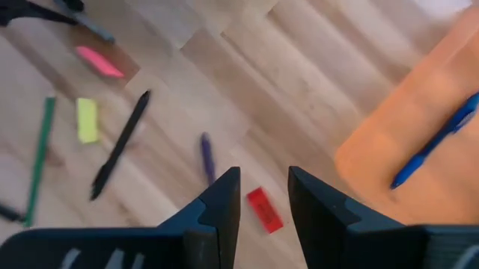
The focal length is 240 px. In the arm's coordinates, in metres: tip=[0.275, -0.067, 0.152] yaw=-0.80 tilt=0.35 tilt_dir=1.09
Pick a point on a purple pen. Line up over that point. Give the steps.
Purple pen: pixel (208, 158)
Going straight down, the gripper lands at: (270, 147)
Error right in the picture ≈ -0.069 m
Error up in the picture ≈ -0.012 m
Picture right, in the arm's axes = (cos(yaw), sin(yaw)) = (cos(-0.80), sin(-0.80)) = (0.697, -0.717)
Picture up, in the arm's axes = (-sin(yaw), cos(yaw)) = (0.717, 0.697)
Move = error right × picture right + error up × picture up = -0.069 × (0.697, -0.717) + (-0.012) × (0.717, 0.697) = (-0.057, 0.041) m
New position = tip + move = (0.275, -0.067) + (-0.057, 0.041) = (0.218, -0.026) m
Distance to move = √((-0.057)² + 0.041²) = 0.070 m
Already lined up (within 0.02 m)? 0.070 ≥ 0.02, so no
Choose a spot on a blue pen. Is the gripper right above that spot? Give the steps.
Blue pen: pixel (437, 140)
Going straight down, the gripper lands at: (270, 147)
Error right in the picture ≈ 0.176 m
Error up in the picture ≈ 0.009 m
Picture right, in the arm's axes = (cos(yaw), sin(yaw)) = (cos(-0.80), sin(-0.80)) = (0.697, -0.717)
Picture up, in the arm's axes = (-sin(yaw), cos(yaw)) = (0.717, 0.697)
Move = error right × picture right + error up × picture up = 0.176 × (0.697, -0.717) + 0.009 × (0.717, 0.697) = (0.129, -0.120) m
New position = tip + move = (0.275, -0.067) + (0.129, -0.120) = (0.404, -0.187) m
Distance to move = √(0.129² + (-0.120)²) = 0.176 m
Lined up (within 0.02 m)? 0.176 ≥ 0.02, so no
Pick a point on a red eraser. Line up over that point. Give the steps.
Red eraser: pixel (263, 209)
Going straight down, the gripper lands at: (270, 147)
Error right in the picture ≈ -0.008 m
Error up in the picture ≈ -0.069 m
Picture right, in the arm's axes = (cos(yaw), sin(yaw)) = (cos(-0.80), sin(-0.80)) = (0.697, -0.717)
Picture up, in the arm's axes = (-sin(yaw), cos(yaw)) = (0.717, 0.697)
Move = error right × picture right + error up × picture up = -0.008 × (0.697, -0.717) + (-0.069) × (0.717, 0.697) = (-0.055, -0.042) m
New position = tip + move = (0.275, -0.067) + (-0.055, -0.042) = (0.220, -0.109) m
Distance to move = √((-0.055)² + (-0.042)²) = 0.069 m
Already lined up (within 0.02 m)? 0.069 ≥ 0.02, so no
